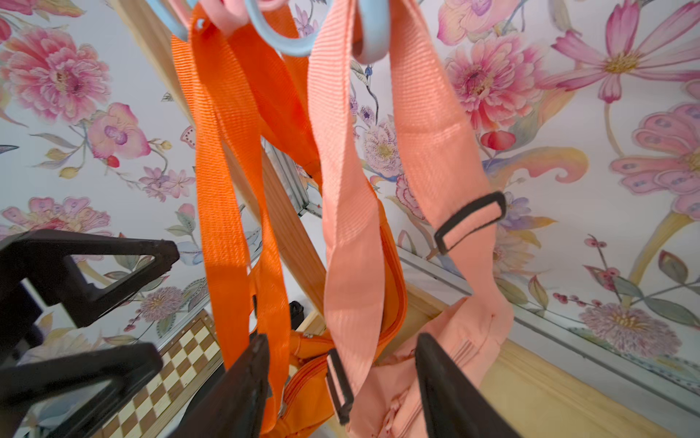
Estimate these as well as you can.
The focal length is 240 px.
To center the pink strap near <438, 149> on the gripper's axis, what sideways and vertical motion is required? right by 4.3 cm, up by 6.1 cm
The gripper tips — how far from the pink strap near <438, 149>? 8.9 cm
